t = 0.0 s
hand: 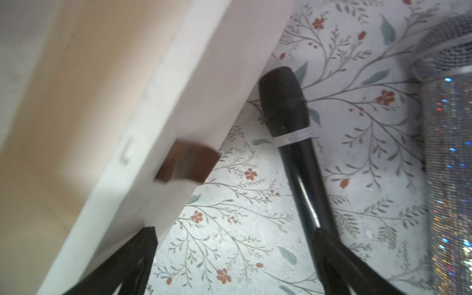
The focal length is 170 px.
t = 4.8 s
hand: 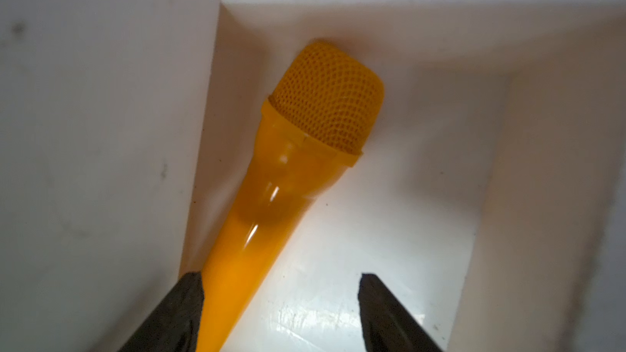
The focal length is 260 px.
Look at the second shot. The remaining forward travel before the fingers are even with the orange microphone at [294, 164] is 0.027 metres.
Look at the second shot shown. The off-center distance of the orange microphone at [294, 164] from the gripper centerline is 0.005 metres to the right.
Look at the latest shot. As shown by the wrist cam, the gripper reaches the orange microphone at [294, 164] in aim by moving up.
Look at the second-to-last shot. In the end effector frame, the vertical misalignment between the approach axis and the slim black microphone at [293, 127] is 0.031 metres up.
